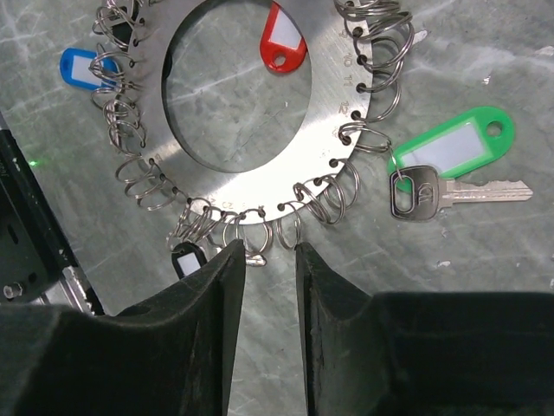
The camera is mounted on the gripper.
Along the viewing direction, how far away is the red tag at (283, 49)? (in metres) approx. 0.160 m
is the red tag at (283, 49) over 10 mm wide yes
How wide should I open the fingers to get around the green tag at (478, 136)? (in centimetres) approx. 2.1 cm
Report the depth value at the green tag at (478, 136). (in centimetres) approx. 13.4 cm
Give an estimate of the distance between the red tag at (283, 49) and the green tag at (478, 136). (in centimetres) approx. 9.4 cm
